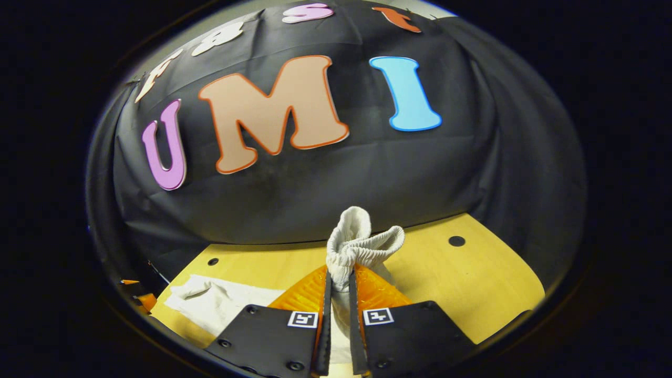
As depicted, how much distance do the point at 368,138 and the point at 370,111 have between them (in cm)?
6.1

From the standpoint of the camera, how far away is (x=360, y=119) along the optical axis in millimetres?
290

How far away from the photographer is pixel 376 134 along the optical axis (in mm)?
302

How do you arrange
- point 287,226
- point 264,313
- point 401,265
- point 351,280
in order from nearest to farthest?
point 264,313, point 351,280, point 401,265, point 287,226

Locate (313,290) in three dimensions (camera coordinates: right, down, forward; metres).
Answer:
(-0.014, 0.070, 0.084)

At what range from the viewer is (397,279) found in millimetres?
236

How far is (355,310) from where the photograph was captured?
0.063 meters

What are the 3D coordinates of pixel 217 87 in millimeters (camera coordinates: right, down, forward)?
(-269, -266, 239)

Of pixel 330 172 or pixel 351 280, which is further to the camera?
pixel 330 172

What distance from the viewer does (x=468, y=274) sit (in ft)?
0.624

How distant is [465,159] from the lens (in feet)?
1.119

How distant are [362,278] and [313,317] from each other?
5.3cm

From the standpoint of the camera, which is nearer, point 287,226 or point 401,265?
point 401,265

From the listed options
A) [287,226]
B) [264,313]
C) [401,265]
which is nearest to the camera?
[264,313]

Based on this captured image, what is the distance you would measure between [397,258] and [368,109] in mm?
332

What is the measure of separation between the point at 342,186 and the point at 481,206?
0.484 meters

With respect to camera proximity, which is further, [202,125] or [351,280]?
[202,125]

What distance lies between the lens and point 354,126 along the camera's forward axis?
0.296 m

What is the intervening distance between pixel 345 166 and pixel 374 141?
0.265ft

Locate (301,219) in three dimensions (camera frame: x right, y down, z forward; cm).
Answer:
(-7.8, 7.7, 36.6)

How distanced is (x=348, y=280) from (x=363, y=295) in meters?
0.023

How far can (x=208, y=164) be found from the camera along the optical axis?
31.9 cm

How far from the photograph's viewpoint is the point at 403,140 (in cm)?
30.8
